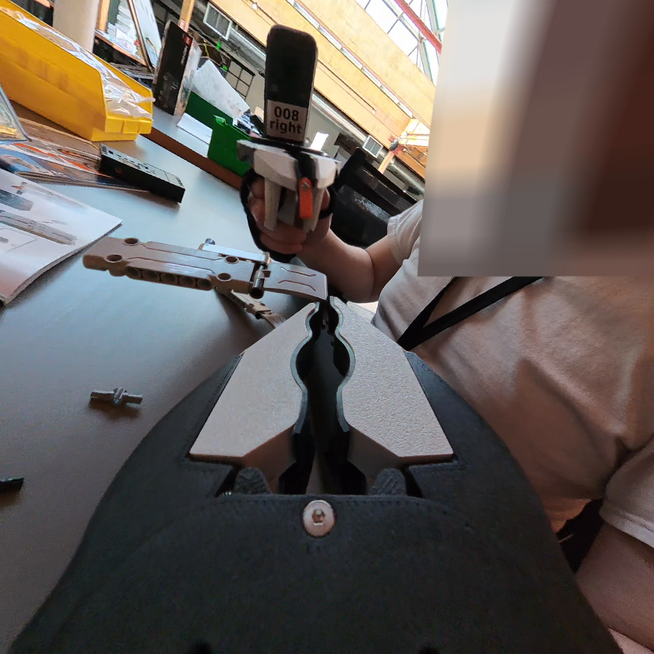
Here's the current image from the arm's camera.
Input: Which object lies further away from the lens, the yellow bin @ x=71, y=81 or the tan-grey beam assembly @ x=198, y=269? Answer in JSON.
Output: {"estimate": "yellow bin"}
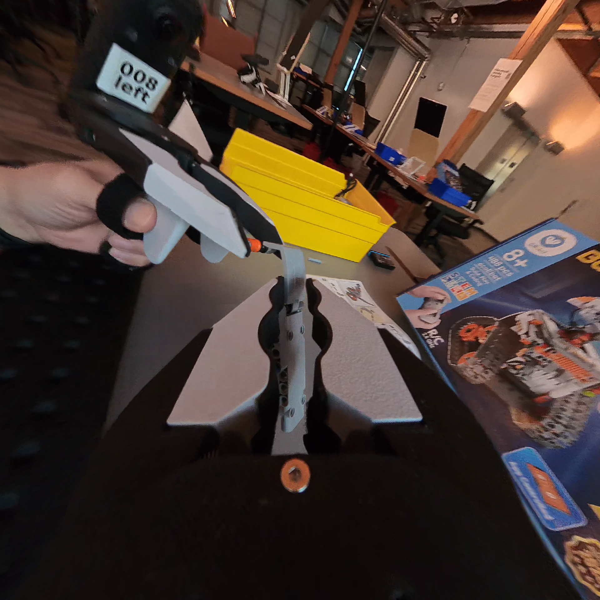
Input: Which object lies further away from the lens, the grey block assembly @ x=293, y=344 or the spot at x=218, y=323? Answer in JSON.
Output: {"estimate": "grey block assembly @ x=293, y=344"}
